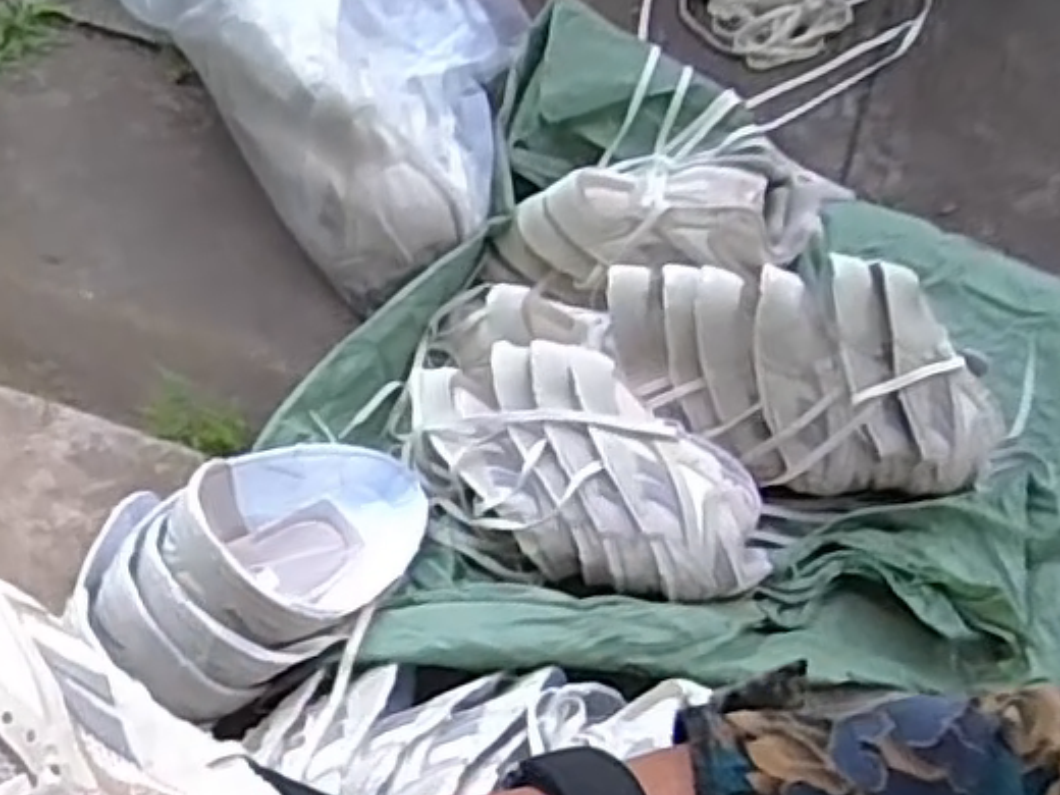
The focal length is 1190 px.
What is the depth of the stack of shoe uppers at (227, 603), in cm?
80.3
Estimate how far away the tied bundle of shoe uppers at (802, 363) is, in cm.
86.0
